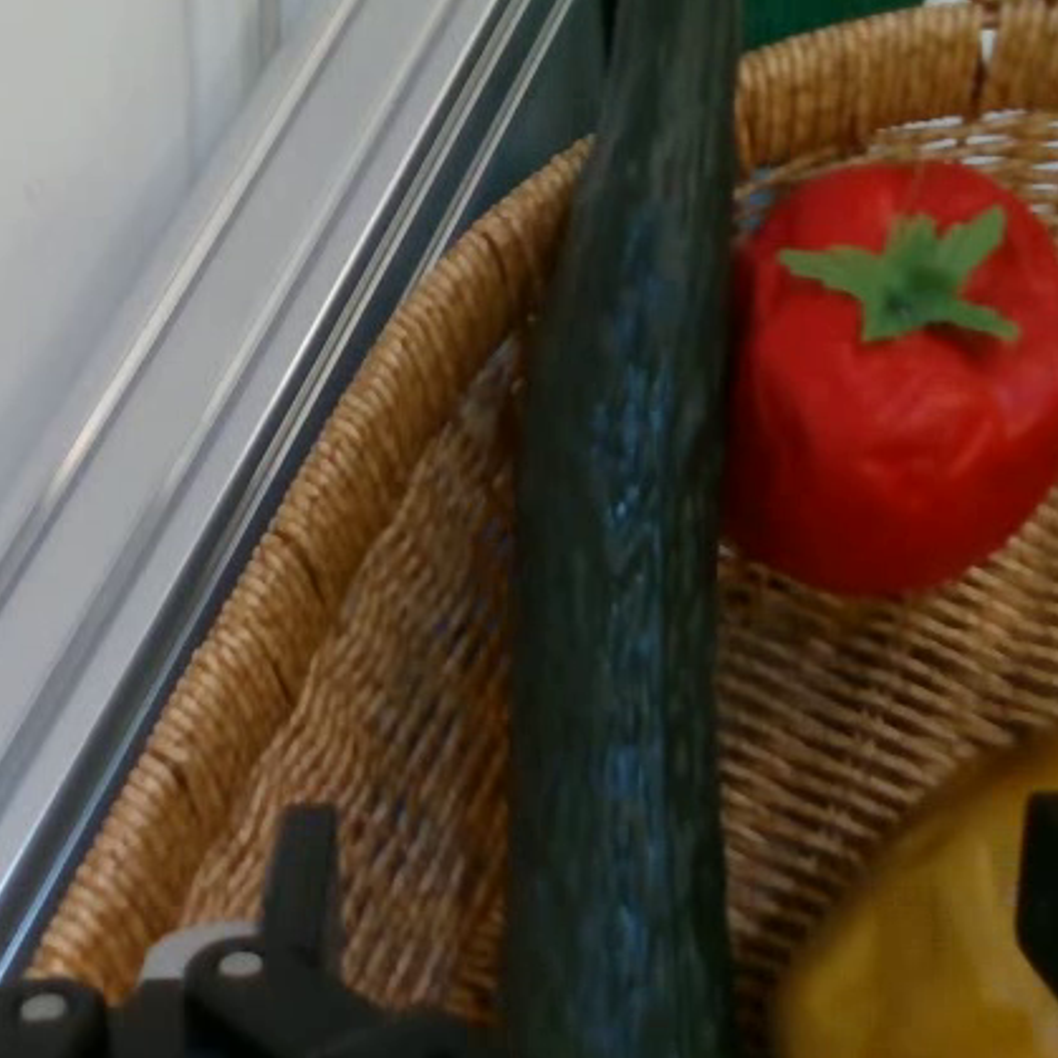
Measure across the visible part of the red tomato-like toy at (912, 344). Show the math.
True size ≈ 7.7 cm
Edge pixels: (898, 592), (923, 166)
Size in pixels = sqrt((923 - 898)^2 + (592 - 166)^2) = 427 px
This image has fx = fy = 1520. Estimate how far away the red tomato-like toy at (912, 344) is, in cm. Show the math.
Distance = focal length * true size / size in pixels = 1520 * 7.7 / 427 = 27.4 cm
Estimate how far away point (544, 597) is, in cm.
25.5
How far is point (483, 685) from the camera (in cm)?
30.7
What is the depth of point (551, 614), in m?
0.252
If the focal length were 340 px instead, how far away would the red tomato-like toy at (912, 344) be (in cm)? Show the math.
Distance = focal length * true size / size in pixels = 340 * 7.7 / 427 = 6.1 cm
